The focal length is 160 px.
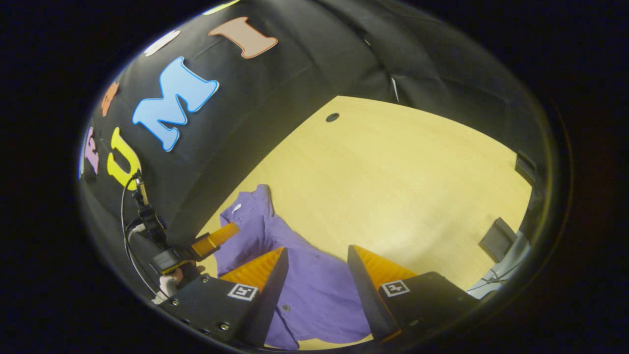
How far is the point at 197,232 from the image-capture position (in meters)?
0.70

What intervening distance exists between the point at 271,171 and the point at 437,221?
512mm

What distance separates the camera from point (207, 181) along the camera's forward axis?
1.902 feet

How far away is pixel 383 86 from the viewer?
0.54m

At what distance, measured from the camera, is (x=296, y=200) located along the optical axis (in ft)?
1.29

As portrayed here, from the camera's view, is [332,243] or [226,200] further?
[226,200]

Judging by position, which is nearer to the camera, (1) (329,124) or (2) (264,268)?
(2) (264,268)

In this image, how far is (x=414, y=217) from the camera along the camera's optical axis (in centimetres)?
21.0

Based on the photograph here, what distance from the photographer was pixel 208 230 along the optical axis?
2.102 feet

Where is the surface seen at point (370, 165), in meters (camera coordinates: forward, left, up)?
(0.323, -0.118, 0.038)

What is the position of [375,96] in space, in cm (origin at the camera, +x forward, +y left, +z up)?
(59.6, -27.5, 44.2)

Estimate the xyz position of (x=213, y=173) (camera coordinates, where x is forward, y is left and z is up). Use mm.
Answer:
(574, 439, 35)

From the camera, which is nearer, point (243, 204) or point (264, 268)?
point (264, 268)

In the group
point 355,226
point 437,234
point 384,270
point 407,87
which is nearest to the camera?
point 384,270

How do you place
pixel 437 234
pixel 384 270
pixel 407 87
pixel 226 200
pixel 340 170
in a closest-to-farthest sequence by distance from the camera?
1. pixel 384 270
2. pixel 437 234
3. pixel 340 170
4. pixel 407 87
5. pixel 226 200

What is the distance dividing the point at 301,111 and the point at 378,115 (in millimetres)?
336

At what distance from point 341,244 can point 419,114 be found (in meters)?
0.40

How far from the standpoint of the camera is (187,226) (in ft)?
2.12

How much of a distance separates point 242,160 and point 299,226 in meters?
0.44

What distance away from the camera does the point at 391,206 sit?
24.6cm

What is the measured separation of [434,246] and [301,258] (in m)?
0.24

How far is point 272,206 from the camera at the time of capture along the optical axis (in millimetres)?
436

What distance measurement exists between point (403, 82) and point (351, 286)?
2.453 ft
